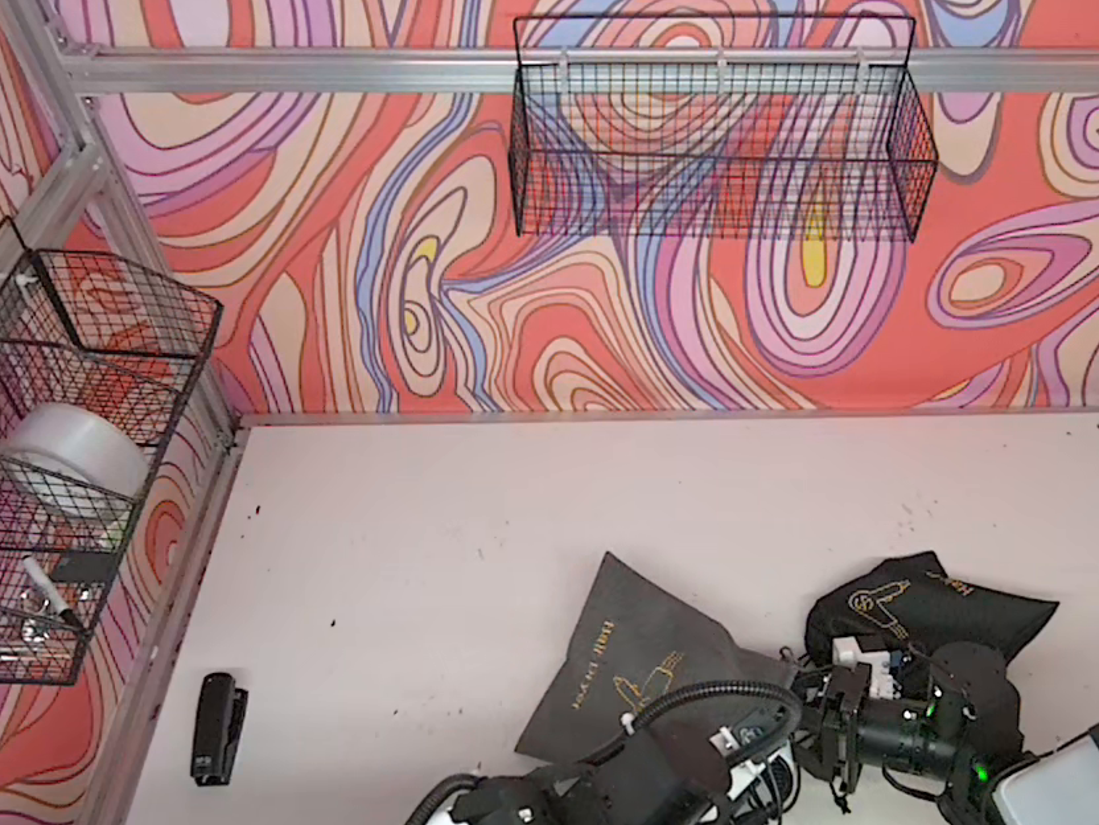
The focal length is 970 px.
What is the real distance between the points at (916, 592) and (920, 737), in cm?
22.0
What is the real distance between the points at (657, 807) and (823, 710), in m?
0.279
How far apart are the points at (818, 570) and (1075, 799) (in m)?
0.466
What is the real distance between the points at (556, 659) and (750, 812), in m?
0.258
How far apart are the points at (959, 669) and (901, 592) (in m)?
0.234
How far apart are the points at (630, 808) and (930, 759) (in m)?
0.320
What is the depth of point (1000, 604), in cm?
96.8
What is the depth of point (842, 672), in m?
0.838
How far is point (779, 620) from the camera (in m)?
1.034
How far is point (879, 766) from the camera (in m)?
0.813
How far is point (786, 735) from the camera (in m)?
0.863
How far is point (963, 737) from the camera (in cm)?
75.1
